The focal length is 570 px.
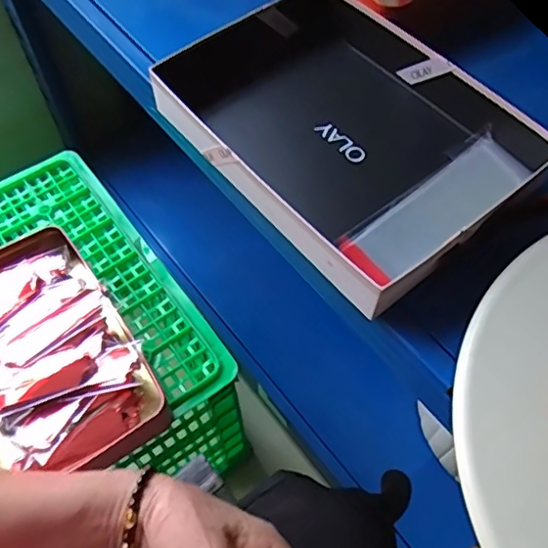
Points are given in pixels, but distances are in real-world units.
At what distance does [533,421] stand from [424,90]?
33.7 cm

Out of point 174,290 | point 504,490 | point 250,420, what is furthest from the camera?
point 250,420

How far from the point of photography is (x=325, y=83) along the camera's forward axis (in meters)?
0.601

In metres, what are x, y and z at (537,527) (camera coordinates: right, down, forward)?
(0.173, 0.167, 0.377)

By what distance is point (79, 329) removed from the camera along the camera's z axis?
638 millimetres

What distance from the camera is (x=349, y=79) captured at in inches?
23.55

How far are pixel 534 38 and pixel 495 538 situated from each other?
48.0cm

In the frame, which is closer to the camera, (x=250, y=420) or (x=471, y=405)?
(x=471, y=405)

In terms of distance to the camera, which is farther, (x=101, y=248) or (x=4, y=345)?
(x=101, y=248)

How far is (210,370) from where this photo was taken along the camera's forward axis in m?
0.687

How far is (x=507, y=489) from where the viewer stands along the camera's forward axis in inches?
15.07

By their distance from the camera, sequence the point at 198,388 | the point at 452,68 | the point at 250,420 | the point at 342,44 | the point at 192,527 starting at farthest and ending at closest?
the point at 250,420 > the point at 198,388 > the point at 342,44 > the point at 452,68 > the point at 192,527

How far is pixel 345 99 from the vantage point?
23.57 inches

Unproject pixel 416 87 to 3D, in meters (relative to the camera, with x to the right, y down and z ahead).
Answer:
(0.142, -0.186, 0.580)

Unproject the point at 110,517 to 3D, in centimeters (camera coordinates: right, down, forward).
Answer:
(-9.7, 14.3, 33.2)

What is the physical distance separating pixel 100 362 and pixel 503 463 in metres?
0.431

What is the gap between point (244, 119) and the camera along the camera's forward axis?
1.912 ft

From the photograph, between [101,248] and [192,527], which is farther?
[101,248]

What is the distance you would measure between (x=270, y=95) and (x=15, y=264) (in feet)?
1.285

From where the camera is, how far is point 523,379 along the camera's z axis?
0.408 meters

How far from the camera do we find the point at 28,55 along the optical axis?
1.048 m

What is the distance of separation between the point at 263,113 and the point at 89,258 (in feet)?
1.102

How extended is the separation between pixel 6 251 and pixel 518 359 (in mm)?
604
